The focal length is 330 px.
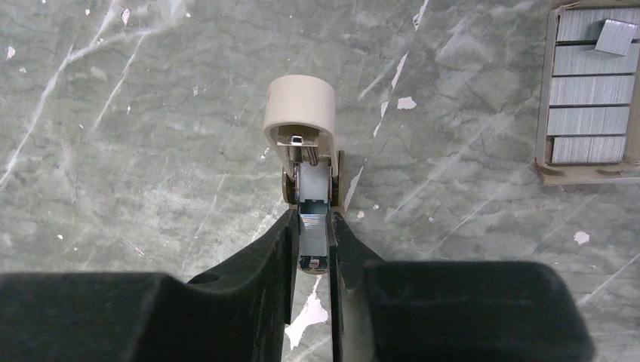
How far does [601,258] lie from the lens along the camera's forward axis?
16.6cm

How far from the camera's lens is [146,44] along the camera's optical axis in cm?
16.3

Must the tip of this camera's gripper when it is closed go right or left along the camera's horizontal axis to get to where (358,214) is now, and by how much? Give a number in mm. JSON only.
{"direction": "right", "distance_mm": 23}

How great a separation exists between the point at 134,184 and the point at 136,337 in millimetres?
173

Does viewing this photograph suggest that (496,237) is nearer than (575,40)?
No

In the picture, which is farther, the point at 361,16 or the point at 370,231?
the point at 370,231

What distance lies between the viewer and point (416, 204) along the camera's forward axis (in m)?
0.168

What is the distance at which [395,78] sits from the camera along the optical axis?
157 millimetres

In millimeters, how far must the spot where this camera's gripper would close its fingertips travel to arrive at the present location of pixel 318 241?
15

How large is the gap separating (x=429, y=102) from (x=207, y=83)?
0.362 ft

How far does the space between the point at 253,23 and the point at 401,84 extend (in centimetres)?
7.7

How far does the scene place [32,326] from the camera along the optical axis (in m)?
0.031

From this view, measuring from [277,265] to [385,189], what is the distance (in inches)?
3.59

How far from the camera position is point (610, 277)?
16.7 centimetres

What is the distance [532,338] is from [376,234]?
14.4 cm

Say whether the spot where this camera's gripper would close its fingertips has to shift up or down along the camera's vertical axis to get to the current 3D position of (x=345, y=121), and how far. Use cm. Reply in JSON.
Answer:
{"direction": "up", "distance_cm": 4.7}

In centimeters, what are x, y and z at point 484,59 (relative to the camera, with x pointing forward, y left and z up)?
(15.2, -7.4, 5.6)

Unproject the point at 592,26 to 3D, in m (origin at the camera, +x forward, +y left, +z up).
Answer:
(0.141, -0.116, 0.067)

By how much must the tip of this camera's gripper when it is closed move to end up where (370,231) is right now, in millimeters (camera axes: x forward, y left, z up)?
(24, -29, -9)

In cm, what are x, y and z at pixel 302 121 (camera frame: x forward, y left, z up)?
(9.3, 0.7, 1.6)

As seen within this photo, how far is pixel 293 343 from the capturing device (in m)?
0.191

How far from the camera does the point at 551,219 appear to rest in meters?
0.164

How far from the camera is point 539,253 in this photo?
16.8cm

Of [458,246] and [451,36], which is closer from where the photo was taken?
[451,36]
